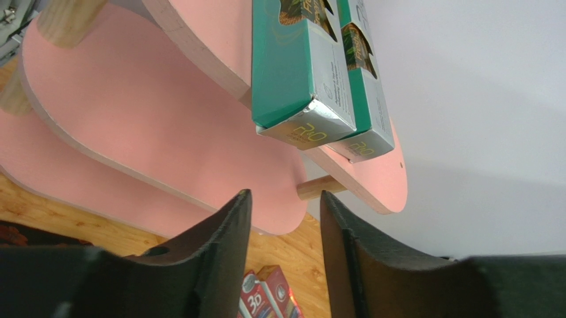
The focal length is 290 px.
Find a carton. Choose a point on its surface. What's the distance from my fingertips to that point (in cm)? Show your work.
Where the fingertips would meet: pixel (285, 198), depth ≈ 14.9 cm
Carton: pixel (301, 97), depth ≈ 14.6 cm
Ahead = object depth - fingertip depth = 14.6 - 14.9 = -0.3 cm
Right of the fingertips ≈ 0.8 cm
Down from the fingertips ≈ -5.1 cm
Distance = √(ahead² + right² + down²) = √((-0.3)² + 0.8² + (-5.1)²) = 5.2 cm
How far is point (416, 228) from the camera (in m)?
0.814
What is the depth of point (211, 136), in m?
0.360
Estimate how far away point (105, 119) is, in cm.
26.2
